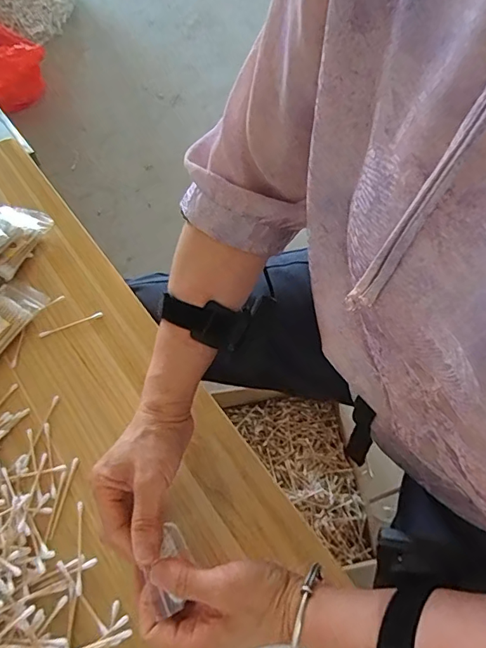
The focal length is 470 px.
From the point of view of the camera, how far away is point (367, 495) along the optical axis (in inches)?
34.83

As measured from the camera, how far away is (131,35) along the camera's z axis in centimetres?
140.6

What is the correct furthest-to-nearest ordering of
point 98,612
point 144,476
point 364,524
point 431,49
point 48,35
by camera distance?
point 48,35 > point 364,524 > point 98,612 > point 144,476 > point 431,49

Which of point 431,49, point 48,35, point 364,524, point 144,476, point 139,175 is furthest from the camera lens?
point 48,35

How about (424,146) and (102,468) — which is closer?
(424,146)

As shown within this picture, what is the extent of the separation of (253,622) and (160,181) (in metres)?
1.08

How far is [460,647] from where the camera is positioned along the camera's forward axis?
29.7 cm

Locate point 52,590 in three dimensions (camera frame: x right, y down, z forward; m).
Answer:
(-0.161, 0.222, 0.426)

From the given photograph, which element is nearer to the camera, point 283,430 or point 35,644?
point 35,644

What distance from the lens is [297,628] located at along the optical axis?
35.2 cm

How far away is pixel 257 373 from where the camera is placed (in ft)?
1.80

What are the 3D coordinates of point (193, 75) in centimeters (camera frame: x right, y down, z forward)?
(-15.1, -76.0, 134.8)

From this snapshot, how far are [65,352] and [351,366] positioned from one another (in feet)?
1.07

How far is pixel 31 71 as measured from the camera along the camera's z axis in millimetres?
1229

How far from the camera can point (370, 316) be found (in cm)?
26.7

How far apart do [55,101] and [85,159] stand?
238 millimetres

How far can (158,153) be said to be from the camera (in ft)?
4.16

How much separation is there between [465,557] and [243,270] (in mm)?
264

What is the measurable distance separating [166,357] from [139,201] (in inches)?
35.75

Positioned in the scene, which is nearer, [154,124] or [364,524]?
[364,524]

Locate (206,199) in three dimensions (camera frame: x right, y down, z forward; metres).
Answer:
(-0.029, -0.099, 0.359)

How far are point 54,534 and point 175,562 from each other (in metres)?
0.14

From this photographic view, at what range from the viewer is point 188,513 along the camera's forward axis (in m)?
0.46
